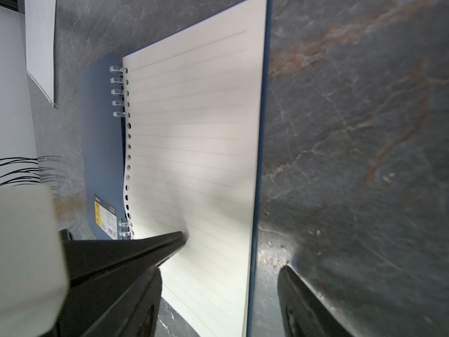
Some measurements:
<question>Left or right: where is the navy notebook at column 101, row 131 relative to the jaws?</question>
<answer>From what I can see, left.</answer>
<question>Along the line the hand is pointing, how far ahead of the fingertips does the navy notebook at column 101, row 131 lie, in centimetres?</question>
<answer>Estimated 16.5 cm.</answer>
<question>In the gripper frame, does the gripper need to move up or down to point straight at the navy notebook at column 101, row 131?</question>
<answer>Move the gripper up.</answer>
